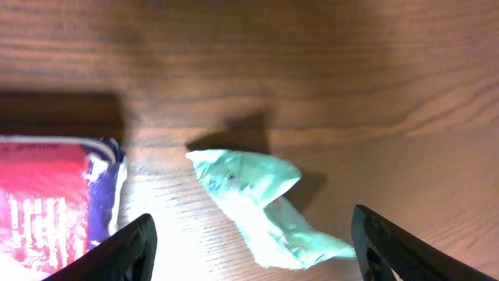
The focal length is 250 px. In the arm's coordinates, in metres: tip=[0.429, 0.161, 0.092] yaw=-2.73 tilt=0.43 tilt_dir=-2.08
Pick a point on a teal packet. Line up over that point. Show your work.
Teal packet: pixel (246, 179)
Where the gripper would land: (204, 169)
Gap right in the picture ≈ 0.021 m
Gap up in the picture ≈ -0.002 m
Picture right, in the arm's axes = (cos(yaw), sin(yaw)) = (cos(-2.73), sin(-2.73)) = (-0.916, -0.400)
Picture up, in the arm's axes = (-sin(yaw), cos(yaw)) = (0.400, -0.916)
Move = gap right × picture right + gap up × picture up = 0.021 × (-0.916, -0.400) + (-0.002) × (0.400, -0.916) = (-0.020, -0.007) m
Target = tip + move = (0.429, 0.161) + (-0.020, -0.007) = (0.409, 0.154) m
Length of the move = √((-0.020)² + (-0.007)²) = 0.021 m
Lined up before the move (within 0.02 m)? 0.021 ≥ 0.02, so no
